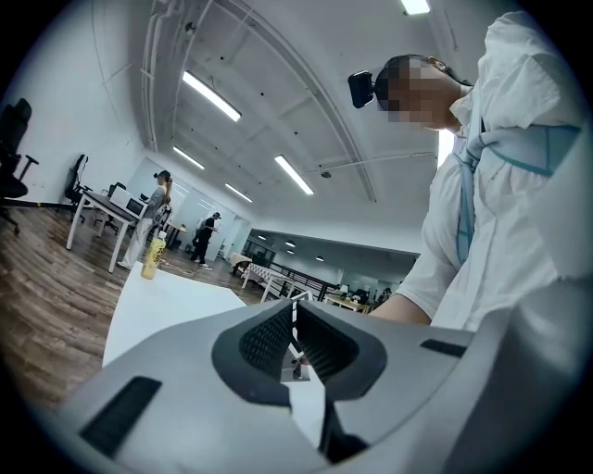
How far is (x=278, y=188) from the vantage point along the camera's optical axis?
16.141 feet

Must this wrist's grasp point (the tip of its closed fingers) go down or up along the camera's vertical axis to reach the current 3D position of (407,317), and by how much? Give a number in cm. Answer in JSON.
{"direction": "down", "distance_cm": 8.8}

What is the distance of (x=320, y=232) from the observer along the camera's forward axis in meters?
4.085

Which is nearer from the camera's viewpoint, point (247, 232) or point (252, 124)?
point (252, 124)

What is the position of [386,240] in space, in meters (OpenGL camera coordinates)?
(2.076, -0.125, -2.883)

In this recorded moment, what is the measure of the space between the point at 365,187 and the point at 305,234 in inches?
87.67

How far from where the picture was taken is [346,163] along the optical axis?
284.1cm

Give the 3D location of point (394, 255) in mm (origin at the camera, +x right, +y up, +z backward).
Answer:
(3257, -706, -4077)

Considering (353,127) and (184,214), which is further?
(184,214)

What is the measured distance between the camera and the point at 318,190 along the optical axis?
406.2cm

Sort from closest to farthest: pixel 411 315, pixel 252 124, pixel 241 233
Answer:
pixel 411 315, pixel 252 124, pixel 241 233

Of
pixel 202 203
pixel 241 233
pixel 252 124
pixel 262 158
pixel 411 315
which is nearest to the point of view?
pixel 411 315

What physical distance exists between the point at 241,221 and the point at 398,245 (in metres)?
5.776

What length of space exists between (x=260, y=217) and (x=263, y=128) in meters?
3.985

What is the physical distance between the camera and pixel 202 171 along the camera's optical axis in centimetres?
460.8

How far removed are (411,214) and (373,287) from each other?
2684mm

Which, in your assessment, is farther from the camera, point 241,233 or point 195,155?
point 241,233

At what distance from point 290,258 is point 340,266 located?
6.411ft

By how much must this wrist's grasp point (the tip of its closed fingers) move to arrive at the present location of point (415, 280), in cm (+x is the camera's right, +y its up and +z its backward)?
(21.6, -3.4, -9.9)

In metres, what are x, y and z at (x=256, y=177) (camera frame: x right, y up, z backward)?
(-1.444, 2.088, -4.761)

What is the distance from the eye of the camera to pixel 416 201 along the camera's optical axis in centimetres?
265.3

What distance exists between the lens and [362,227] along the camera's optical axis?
3.349 metres

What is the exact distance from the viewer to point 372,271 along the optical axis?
425.1cm

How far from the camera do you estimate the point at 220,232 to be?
17.463 feet

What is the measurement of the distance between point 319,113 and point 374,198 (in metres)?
2.326

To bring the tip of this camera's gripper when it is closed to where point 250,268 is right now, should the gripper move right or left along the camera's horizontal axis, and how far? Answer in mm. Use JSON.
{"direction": "left", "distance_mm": 1209}

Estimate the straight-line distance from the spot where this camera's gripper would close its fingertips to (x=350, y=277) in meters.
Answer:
5.012
